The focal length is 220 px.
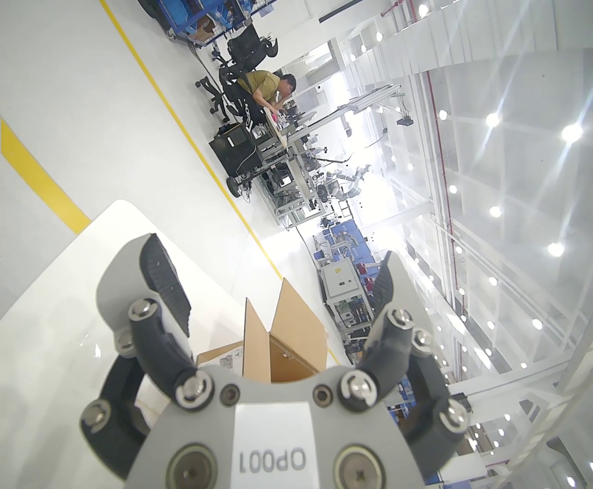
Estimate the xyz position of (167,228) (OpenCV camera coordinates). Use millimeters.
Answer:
(-728, -77, 1404)

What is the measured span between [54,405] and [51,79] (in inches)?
59.31

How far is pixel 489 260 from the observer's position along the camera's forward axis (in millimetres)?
4379

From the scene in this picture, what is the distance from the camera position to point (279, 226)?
4.005 m

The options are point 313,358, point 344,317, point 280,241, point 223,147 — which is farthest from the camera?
point 344,317

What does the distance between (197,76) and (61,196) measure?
3.007 m

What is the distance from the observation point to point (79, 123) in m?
1.056

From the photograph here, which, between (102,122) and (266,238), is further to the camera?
(266,238)

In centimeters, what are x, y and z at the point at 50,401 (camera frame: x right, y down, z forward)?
(-25.4, 17.8, 21.5)

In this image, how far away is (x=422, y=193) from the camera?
5.825 metres

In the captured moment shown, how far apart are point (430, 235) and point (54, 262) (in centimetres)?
735.0

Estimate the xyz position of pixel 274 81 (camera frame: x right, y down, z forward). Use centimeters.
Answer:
(-8.7, -198.8, 270.9)

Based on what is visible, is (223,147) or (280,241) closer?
(223,147)

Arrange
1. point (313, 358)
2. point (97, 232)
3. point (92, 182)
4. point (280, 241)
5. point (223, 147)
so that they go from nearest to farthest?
point (97, 232), point (313, 358), point (92, 182), point (223, 147), point (280, 241)

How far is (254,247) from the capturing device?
102.23 inches

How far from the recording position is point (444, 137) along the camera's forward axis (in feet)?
13.981

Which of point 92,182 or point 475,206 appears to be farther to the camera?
point 475,206

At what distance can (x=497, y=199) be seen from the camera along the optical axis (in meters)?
3.684

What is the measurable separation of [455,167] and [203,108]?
15.787 ft

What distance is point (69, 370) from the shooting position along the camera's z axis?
24.6cm

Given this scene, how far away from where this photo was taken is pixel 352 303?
16.410 ft

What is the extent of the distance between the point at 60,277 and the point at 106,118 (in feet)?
4.699

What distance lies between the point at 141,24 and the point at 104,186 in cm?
212.0
